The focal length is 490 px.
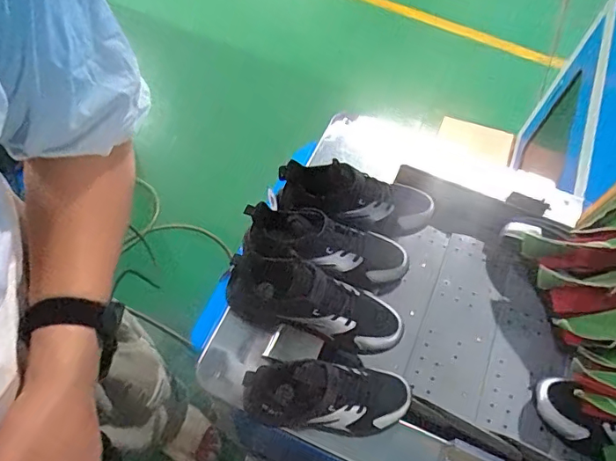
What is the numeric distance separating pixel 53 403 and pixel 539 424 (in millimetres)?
722

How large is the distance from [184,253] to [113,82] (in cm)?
126.6

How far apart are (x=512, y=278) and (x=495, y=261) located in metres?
0.043

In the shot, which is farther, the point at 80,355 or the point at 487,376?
the point at 487,376

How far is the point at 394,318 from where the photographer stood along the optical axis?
2.501 feet

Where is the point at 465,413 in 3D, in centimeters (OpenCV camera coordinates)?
(24.9, 28.8, 77.9)

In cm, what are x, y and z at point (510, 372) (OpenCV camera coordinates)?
(33.8, 23.7, 82.2)

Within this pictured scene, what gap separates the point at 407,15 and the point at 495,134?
1.791 ft

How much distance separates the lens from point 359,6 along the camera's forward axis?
5.980 feet

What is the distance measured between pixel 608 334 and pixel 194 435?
97.9 cm

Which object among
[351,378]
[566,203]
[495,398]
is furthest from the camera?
[566,203]

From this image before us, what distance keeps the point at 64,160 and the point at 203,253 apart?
121.4cm

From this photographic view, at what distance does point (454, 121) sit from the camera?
1.761 meters

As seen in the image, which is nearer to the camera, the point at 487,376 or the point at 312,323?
the point at 312,323

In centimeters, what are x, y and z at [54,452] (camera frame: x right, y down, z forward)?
(-17.0, 14.9, 33.2)

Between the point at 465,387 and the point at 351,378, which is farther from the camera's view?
the point at 465,387

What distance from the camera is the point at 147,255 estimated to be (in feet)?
5.208

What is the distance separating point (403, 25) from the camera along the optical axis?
1862 mm

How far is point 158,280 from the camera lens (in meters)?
1.599

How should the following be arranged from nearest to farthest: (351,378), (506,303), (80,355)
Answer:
1. (80,355)
2. (351,378)
3. (506,303)

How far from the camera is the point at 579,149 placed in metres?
1.788

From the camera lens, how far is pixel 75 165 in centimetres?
41.3

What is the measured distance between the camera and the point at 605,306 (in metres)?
0.778
